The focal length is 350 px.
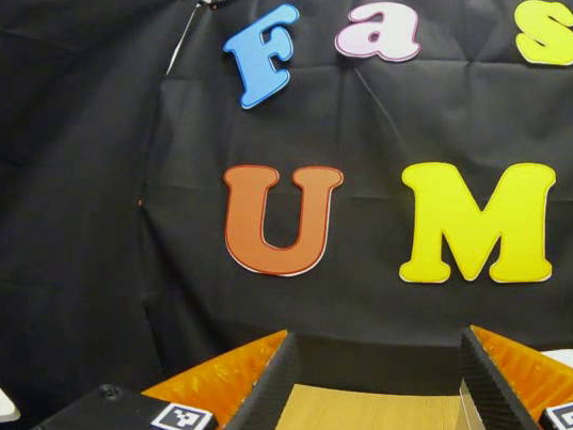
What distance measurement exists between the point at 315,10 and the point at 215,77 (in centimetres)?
39.3

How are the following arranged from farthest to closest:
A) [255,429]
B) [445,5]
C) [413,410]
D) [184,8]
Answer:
[184,8], [445,5], [413,410], [255,429]

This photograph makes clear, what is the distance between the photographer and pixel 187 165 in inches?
36.20

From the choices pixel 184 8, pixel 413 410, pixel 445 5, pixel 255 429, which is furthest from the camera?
pixel 184 8

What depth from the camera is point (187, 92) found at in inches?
37.55

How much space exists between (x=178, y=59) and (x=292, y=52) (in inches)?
15.45

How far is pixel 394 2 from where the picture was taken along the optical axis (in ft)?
2.628

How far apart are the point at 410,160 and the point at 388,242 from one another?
0.748 ft

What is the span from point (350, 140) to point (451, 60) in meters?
0.376

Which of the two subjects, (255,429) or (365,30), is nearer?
(255,429)

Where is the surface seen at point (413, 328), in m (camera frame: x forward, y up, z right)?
(0.710, -0.305, 0.276)

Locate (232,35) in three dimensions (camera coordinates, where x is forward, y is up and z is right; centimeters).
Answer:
(97.7, 65.0, -22.3)

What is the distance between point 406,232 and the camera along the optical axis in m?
0.739

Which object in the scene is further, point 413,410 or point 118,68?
point 118,68

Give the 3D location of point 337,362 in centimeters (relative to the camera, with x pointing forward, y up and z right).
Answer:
(76.9, -41.6, 10.2)

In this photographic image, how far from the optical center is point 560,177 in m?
0.593

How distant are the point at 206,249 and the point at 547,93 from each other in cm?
101.6

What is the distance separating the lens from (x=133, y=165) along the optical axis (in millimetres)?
898

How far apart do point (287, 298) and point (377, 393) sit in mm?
360

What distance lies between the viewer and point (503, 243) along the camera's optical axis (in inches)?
25.29

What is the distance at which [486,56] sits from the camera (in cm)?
69.5

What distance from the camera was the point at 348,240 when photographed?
0.787 metres

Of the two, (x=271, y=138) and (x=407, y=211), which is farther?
(x=271, y=138)
